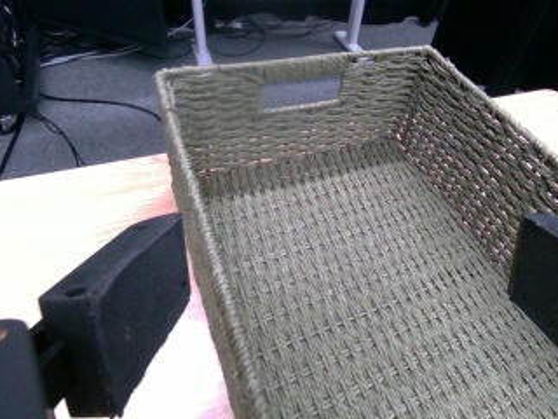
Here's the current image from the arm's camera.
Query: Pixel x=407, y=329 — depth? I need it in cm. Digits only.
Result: 29.1
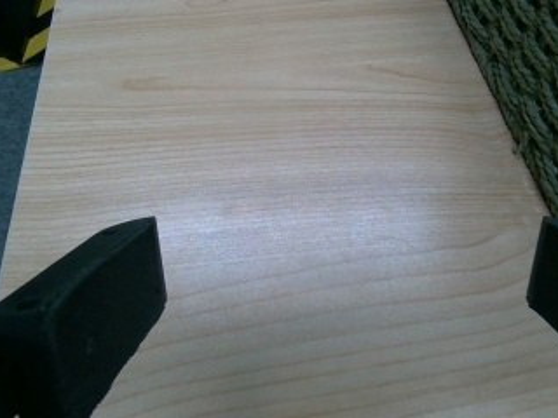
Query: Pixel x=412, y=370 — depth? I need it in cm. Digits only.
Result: 12.6
